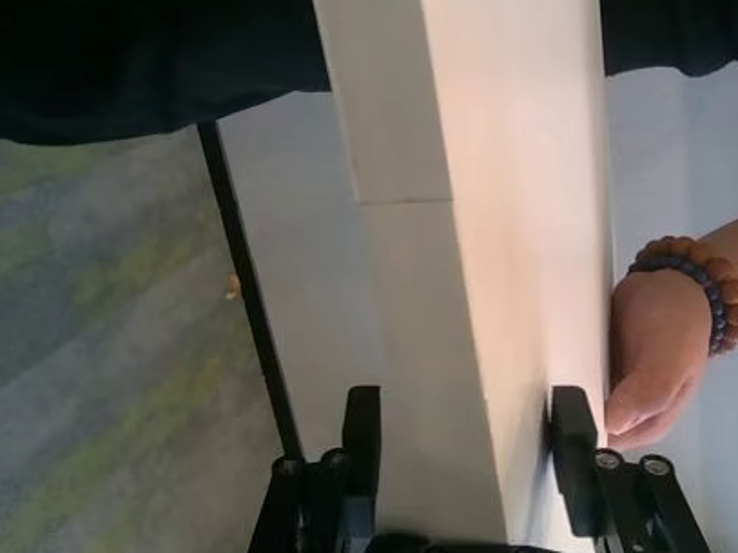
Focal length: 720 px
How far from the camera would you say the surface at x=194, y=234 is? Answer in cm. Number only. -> 132.9
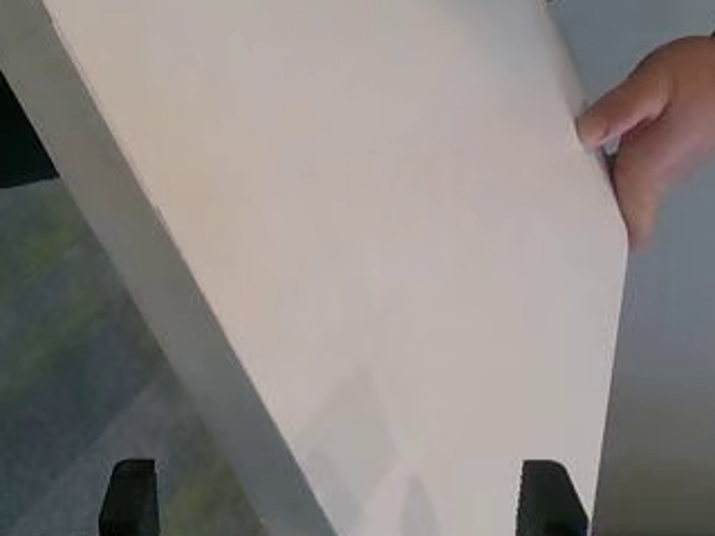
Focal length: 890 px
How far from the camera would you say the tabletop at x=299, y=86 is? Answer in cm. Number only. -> 21.1
